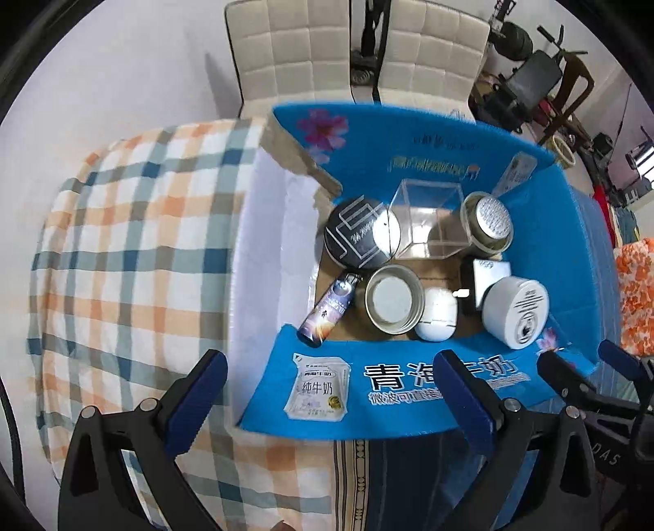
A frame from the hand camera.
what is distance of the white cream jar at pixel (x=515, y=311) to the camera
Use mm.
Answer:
189 mm or so.
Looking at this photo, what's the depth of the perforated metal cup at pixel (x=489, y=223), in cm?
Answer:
The camera is 22 cm from the perforated metal cup at pixel (x=489, y=223).
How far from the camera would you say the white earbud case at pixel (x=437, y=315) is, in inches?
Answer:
Around 9 in.
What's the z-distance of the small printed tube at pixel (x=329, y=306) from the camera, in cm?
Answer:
Estimated at 25 cm.
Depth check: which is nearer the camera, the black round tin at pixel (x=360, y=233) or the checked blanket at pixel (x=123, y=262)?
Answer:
Looks like the black round tin.
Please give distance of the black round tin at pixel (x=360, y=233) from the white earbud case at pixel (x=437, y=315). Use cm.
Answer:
Looks like 12 cm.
